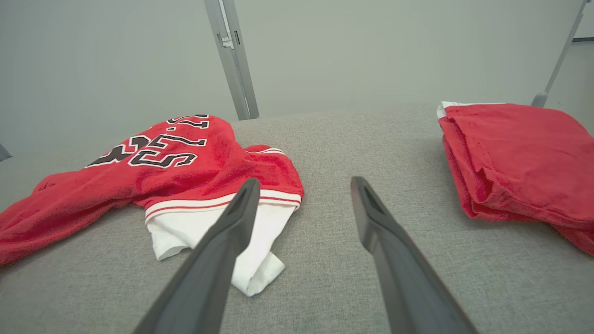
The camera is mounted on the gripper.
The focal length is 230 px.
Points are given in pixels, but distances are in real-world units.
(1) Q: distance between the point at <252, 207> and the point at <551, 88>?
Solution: 1.091 m
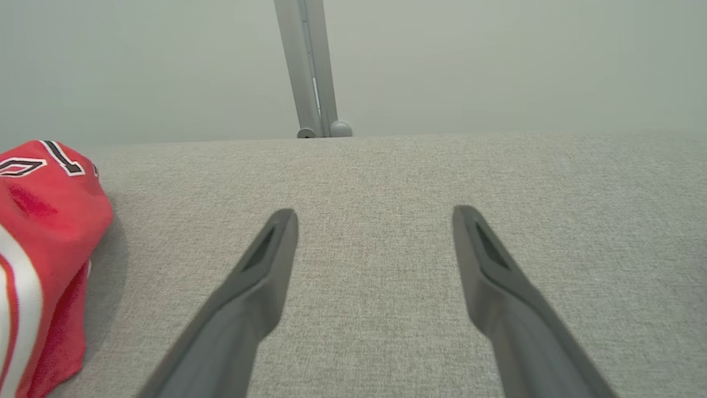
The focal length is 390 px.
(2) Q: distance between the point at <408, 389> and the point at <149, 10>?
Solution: 0.691 m
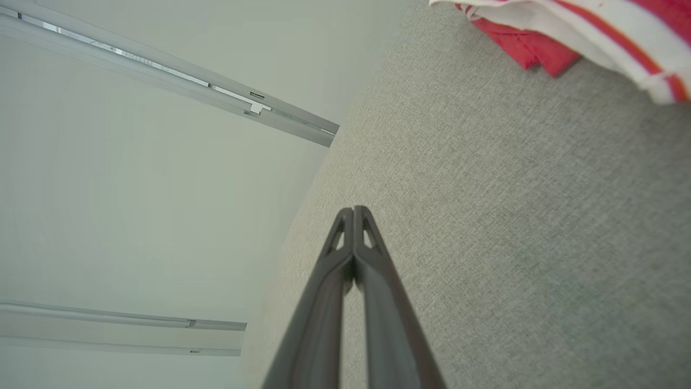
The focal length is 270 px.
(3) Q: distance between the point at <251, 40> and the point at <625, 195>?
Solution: 0.650 m
